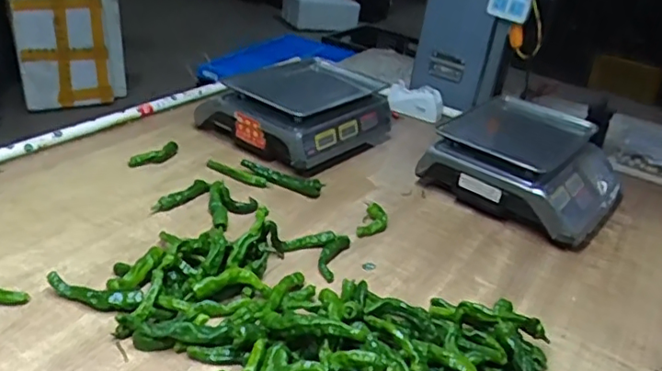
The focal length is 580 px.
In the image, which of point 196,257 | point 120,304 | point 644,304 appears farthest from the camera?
point 644,304

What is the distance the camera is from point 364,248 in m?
1.023

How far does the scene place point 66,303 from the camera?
2.591 feet

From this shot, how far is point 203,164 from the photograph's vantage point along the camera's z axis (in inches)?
46.69

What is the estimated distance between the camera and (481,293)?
3.125 feet

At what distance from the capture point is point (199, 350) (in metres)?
0.729

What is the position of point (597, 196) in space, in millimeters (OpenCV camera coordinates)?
(578, 25, 1268)

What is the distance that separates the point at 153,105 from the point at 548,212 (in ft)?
3.041

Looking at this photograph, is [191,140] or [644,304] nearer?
[644,304]

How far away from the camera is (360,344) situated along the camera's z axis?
27.06 inches

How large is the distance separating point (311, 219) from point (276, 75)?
57.5 cm

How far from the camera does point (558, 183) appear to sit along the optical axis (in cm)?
112.2

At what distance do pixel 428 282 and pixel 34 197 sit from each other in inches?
27.22

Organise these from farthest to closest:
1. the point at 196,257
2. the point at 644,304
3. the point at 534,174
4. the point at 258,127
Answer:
the point at 258,127 > the point at 534,174 > the point at 644,304 > the point at 196,257

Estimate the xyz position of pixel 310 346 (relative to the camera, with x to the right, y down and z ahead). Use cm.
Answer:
(-2.5, 19.6, 70.8)

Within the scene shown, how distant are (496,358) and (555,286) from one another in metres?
0.299

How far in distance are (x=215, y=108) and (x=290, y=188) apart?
0.284m

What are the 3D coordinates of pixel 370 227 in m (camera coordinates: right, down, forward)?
(0.070, 0.075, 1.052)

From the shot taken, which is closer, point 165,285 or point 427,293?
point 165,285

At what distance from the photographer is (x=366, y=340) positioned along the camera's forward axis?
687 mm

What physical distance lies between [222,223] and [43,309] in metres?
0.305

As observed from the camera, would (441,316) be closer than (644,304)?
Yes

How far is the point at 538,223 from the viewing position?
110.4 cm
